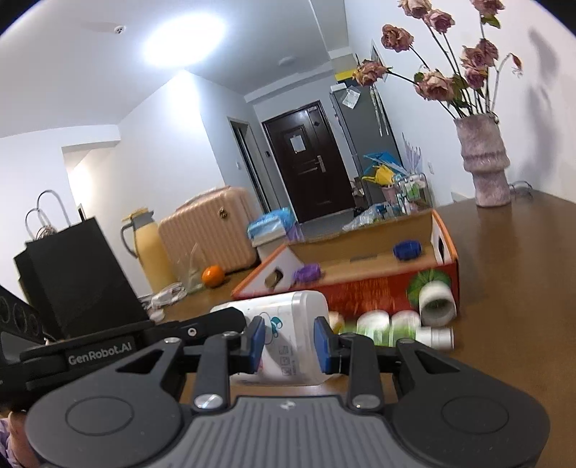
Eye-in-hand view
The white tape roll at (436, 306) or the surface at (168, 157), which one's closer? the white tape roll at (436, 306)
Where along the depth axis is the yellow jug at (151, 252), counting from the camera? 83.4 centimeters
From the camera's point of view, which is nearer: the black paper bag at (79, 277) or the surface at (271, 228)? the black paper bag at (79, 277)
Check which of the pink suitcase at (209, 230) and the jar at (288, 335) is farther from the camera. the pink suitcase
